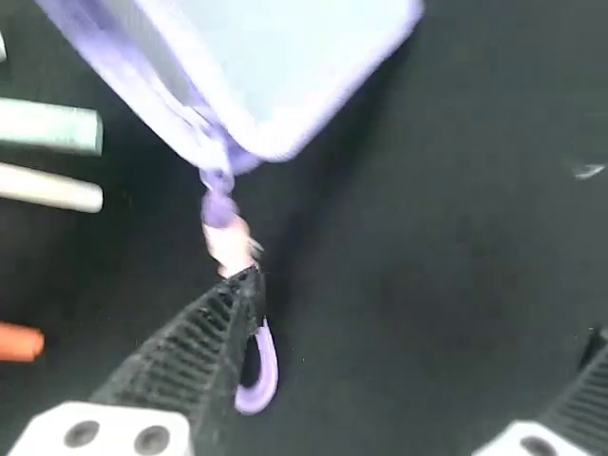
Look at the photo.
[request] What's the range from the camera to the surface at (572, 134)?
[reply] 12.1 inches or so.
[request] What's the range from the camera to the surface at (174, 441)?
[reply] 2.8 inches or so.
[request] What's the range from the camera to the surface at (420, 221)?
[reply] 11.0 inches or so.
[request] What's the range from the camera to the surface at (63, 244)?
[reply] 9.2 inches or so.
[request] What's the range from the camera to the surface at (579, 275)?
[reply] 11.8 inches or so.
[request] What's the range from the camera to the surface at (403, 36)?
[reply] 11.3 inches or so.
